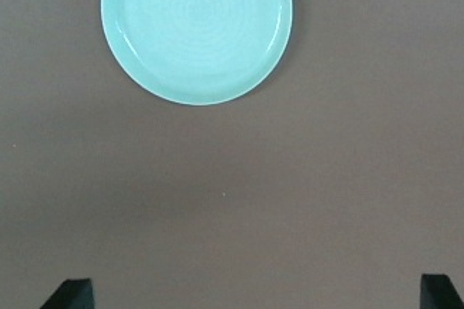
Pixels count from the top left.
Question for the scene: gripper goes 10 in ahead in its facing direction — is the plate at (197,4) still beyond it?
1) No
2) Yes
2
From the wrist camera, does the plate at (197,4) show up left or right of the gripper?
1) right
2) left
2
